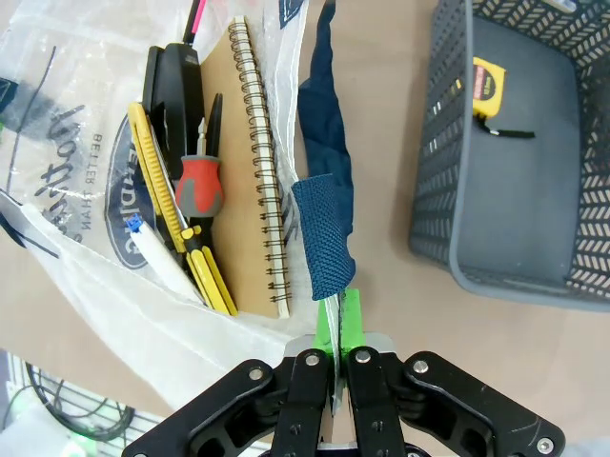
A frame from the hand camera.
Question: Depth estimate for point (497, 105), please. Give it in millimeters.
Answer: It's 301 mm away.

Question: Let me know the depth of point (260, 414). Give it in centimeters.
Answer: 9.5 cm from the camera.

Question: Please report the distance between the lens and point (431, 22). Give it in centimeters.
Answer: Close to 32.0 cm.

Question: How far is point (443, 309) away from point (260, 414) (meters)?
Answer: 0.276 m

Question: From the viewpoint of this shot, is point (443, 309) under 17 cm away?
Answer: nope

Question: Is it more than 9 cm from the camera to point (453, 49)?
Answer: yep

